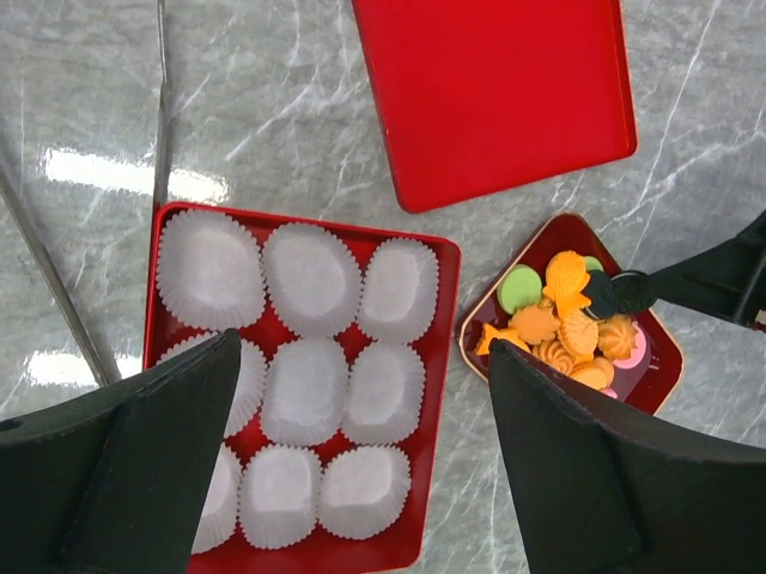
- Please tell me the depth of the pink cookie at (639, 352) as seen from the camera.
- 44.3 cm
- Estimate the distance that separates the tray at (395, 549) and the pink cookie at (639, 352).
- 28.7 cm
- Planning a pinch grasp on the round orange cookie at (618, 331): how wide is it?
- 3.3 cm
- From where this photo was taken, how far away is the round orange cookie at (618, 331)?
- 42.9 cm
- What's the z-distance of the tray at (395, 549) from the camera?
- 35.6 cm
